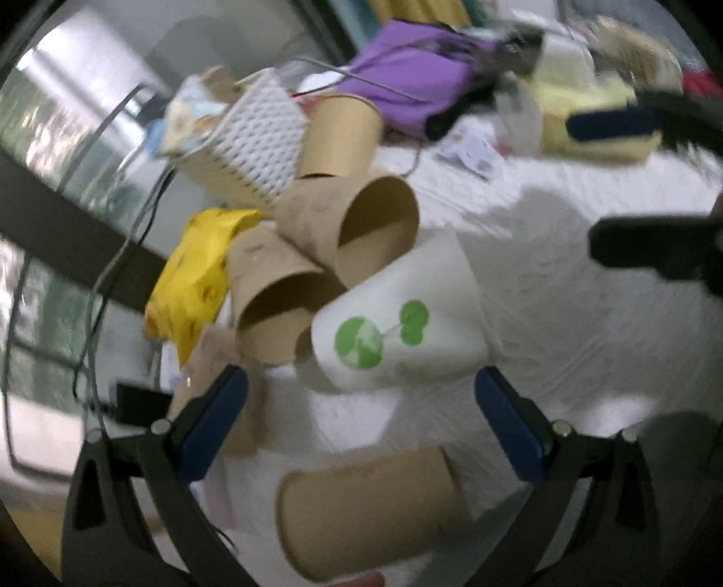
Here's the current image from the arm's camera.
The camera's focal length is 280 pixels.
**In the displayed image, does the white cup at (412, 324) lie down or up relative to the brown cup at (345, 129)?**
down

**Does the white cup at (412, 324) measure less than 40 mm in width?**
no

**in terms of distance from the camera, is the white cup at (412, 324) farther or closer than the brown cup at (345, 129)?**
closer

